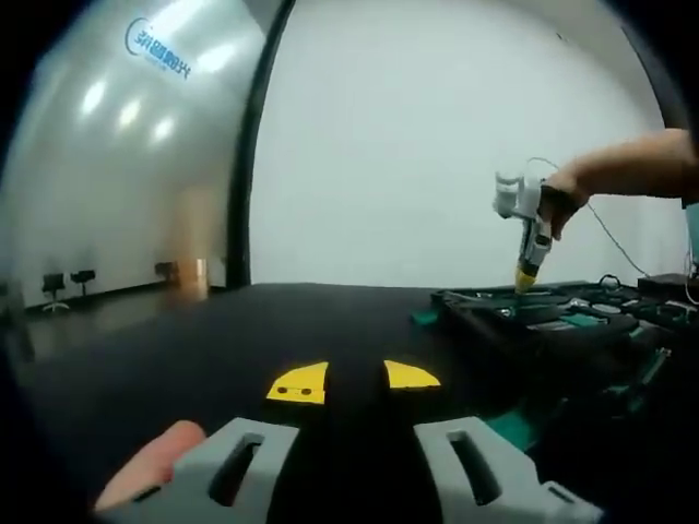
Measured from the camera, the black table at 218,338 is 16.1 centimetres away.
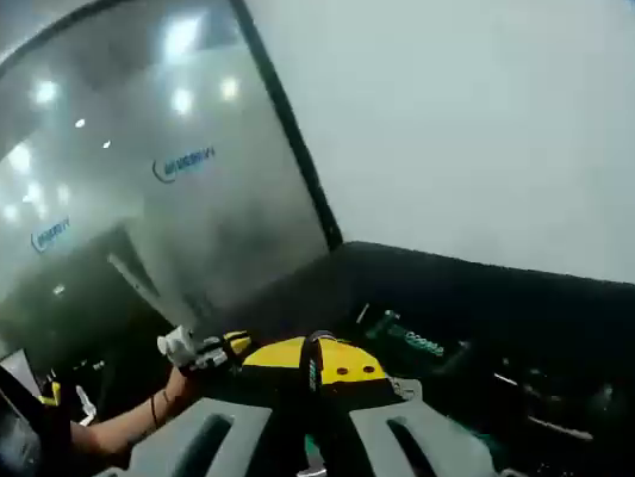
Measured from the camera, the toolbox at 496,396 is 20.5 centimetres away.
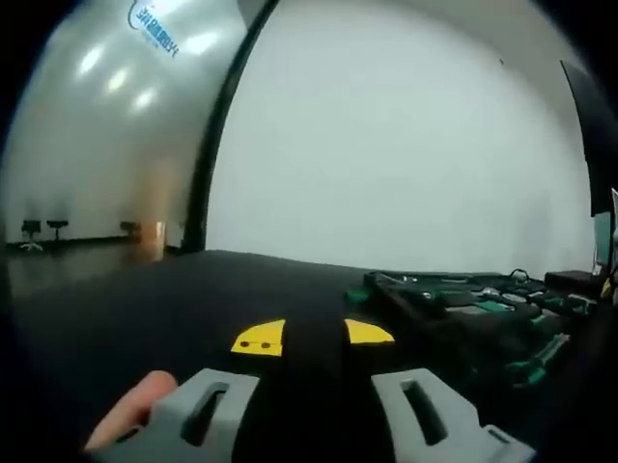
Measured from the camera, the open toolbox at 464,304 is 20.7 centimetres away.
